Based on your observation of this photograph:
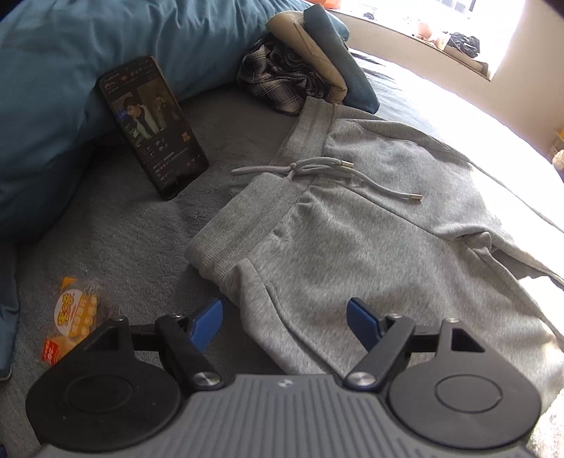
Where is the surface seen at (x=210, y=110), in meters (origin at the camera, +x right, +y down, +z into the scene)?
(-0.117, -0.203, 0.367)

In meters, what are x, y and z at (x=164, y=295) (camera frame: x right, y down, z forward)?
(-0.103, 0.048, 0.205)

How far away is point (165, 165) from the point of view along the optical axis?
26.4 centimetres

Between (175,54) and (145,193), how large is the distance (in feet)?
0.60

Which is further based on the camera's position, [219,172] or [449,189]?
[449,189]

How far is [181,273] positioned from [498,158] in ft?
2.51

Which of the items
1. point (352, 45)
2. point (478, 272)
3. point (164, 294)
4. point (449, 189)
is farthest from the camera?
point (352, 45)

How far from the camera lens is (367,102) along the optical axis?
1.375 ft

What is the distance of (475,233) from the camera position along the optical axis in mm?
275

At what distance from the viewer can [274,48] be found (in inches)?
14.82

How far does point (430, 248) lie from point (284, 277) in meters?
0.17

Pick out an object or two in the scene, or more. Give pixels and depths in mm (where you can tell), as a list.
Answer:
- snack packet [74,314]: 152 mm
- phone [152,127]: 242 mm
- blue duvet [71,53]

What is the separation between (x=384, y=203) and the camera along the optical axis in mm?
286

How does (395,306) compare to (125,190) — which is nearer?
(395,306)

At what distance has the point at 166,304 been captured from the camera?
0.658ft

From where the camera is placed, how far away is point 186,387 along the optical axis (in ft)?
0.20

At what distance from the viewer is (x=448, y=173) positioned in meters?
0.38

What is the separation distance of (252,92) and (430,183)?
31.3 centimetres
